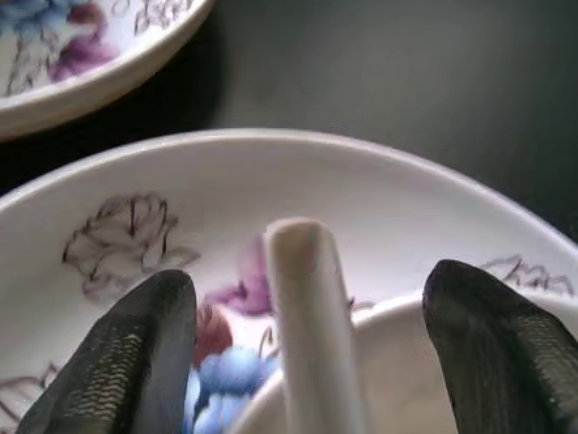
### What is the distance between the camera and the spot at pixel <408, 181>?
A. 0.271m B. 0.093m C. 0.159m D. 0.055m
C

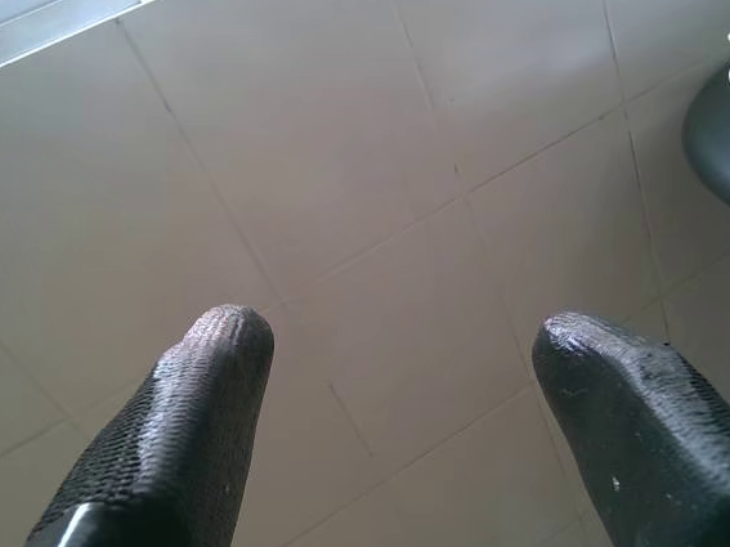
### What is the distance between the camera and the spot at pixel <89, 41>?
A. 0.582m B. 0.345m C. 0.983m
B

